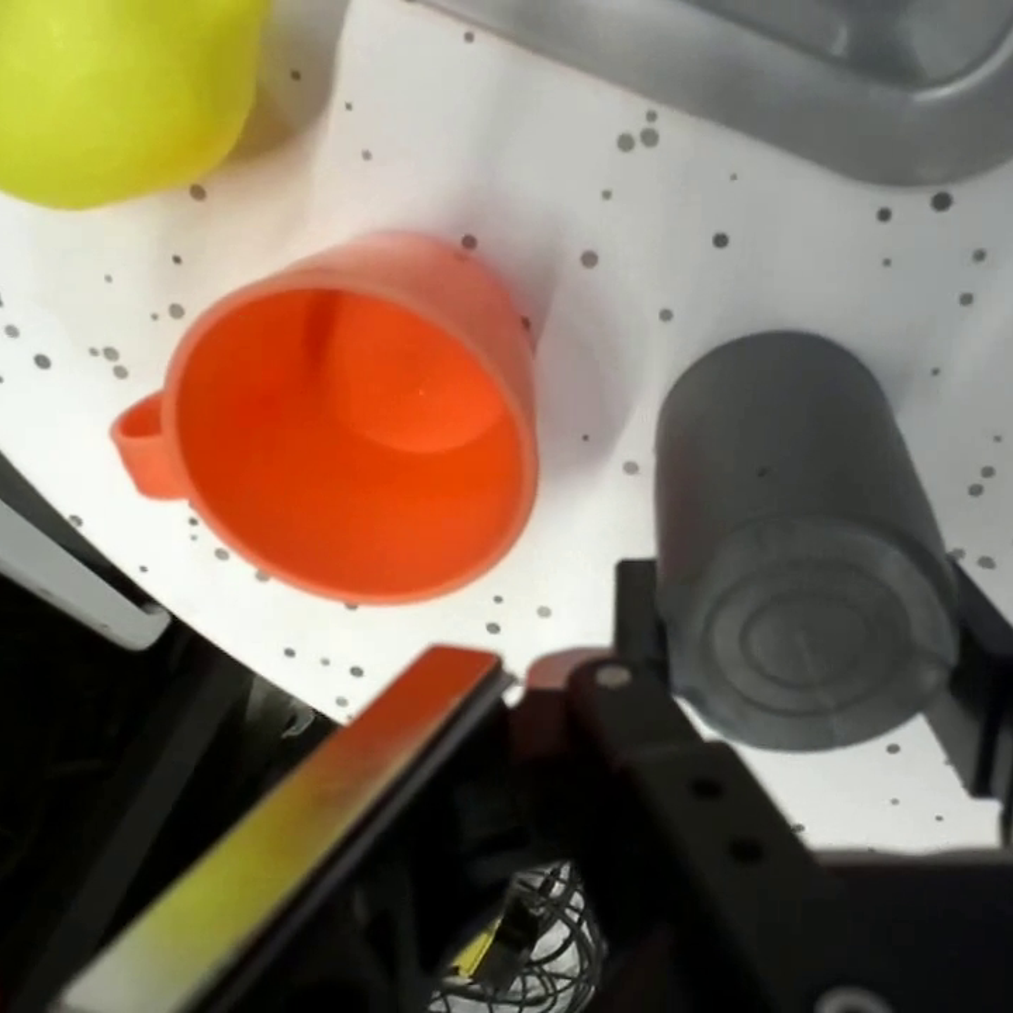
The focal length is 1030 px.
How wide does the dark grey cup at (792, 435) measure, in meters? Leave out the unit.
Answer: 0.039
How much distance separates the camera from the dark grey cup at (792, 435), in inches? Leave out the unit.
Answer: 6.1
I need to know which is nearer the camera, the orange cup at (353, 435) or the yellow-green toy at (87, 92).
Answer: yellow-green toy
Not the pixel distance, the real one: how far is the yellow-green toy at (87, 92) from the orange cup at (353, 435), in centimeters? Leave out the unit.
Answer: 7.3
